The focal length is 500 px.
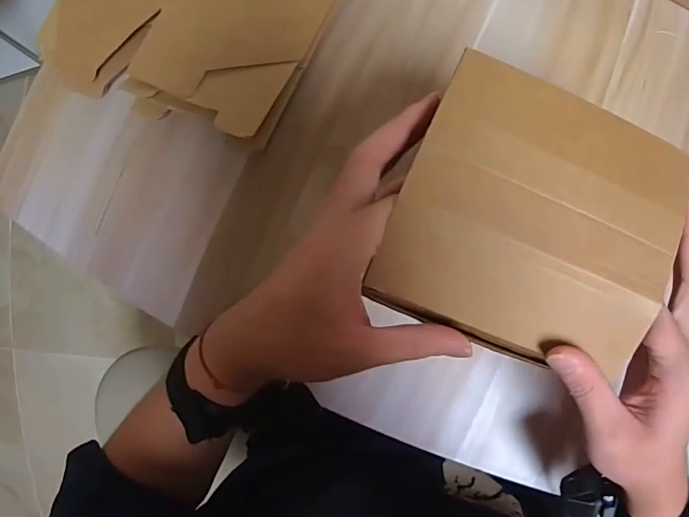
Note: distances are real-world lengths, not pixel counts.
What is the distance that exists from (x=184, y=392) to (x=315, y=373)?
9.6cm

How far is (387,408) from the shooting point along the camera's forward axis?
409 mm

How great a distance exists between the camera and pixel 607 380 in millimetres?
238

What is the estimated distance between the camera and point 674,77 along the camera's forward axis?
0.39 m

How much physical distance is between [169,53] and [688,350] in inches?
17.79

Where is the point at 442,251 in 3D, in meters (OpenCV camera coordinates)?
(0.050, -0.003, 0.254)

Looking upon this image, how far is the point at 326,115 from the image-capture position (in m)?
0.43

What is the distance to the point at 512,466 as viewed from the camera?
1.303ft

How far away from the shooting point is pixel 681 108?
1.283 ft

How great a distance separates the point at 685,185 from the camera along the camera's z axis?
0.23m

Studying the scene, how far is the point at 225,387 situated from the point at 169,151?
0.806ft

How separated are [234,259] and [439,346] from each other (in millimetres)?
239

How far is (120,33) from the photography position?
1.334 feet

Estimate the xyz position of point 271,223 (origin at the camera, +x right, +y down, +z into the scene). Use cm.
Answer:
(-6.4, -2.9, 43.6)

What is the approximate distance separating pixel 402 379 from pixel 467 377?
55 mm

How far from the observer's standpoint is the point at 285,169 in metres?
0.43

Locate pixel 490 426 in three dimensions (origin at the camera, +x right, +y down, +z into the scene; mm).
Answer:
(121, 146, 402)

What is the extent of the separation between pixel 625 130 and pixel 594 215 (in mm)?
54
